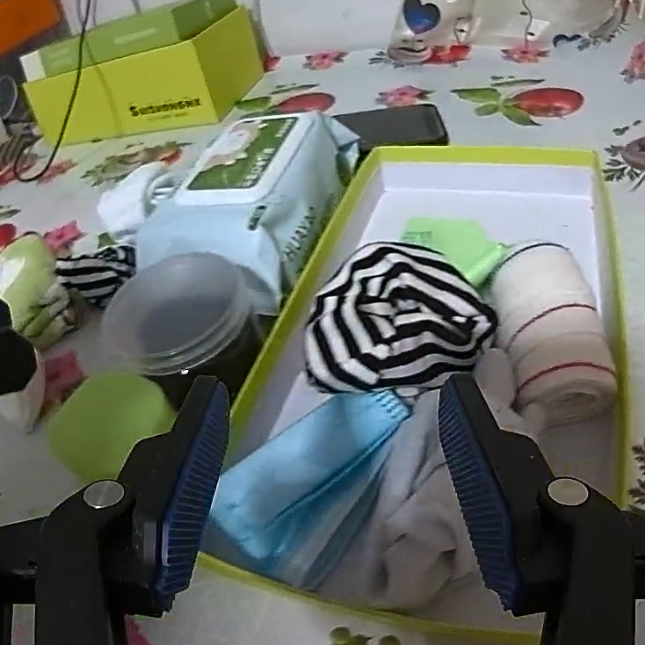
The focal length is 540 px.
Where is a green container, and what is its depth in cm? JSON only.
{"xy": [148, 30], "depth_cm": 50.5}
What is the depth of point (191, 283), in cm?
24.7
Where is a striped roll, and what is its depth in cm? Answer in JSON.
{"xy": [397, 319], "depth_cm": 19.9}
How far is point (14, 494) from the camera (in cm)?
23.0
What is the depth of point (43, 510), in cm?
22.1
